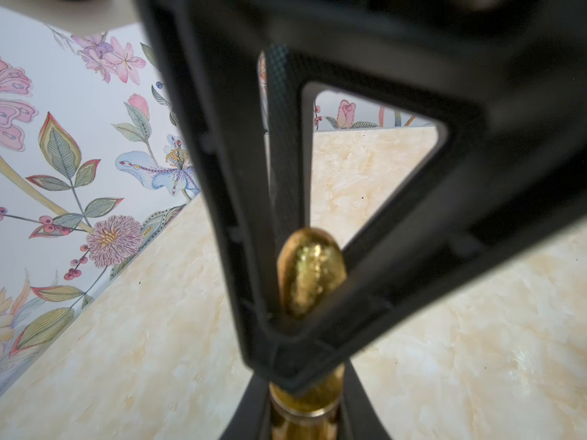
Q: what is distance of pixel (51, 360) to the camera
A rough figure will do.
A: approx. 347 mm
Q: what is distance of pixel (512, 397) to the camera
A rough figure will do.
A: approx. 185 mm
Q: what is distance of pixel (168, 161) to the camera
A rough figure will do.
A: approx. 524 mm
Q: what is distance of pixel (13, 408) to the camera
A rough figure will do.
A: approx. 312 mm
Q: what is distance of pixel (33, 391) to the camera
A rough figure will do.
A: approx. 322 mm
Q: what is distance of pixel (163, 296) to the camera
A rough figure will do.
A: approx. 368 mm
